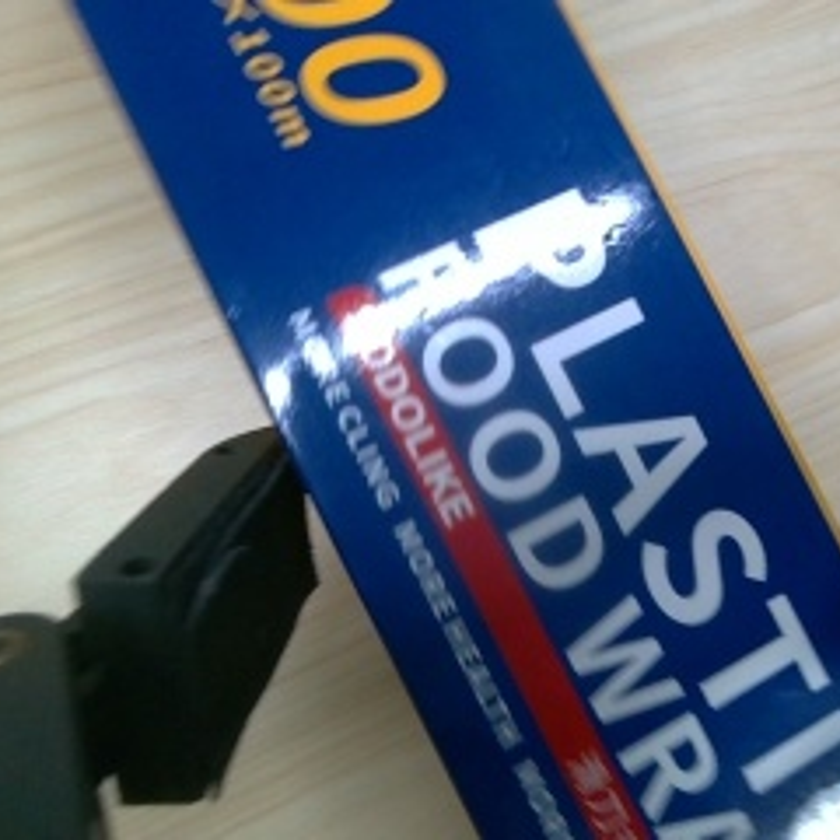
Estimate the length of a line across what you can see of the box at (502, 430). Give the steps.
Actual span ≈ 4.9 cm
Edge pixels: (327, 518), (721, 321)
Apparent span = sqrt((721 - 327)^2 + (518 - 321)^2) = 441 px
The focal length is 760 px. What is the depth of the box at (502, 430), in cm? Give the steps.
Distance = focal length * actual span / apparent span = 760 * 4.9 / 441 = 8.4 cm
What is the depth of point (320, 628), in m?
0.128
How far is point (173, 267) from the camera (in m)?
0.130
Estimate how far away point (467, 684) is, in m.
0.097
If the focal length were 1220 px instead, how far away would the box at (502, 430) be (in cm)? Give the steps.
Distance = focal length * actual span / apparent span = 1220 * 4.9 / 441 = 13.6 cm
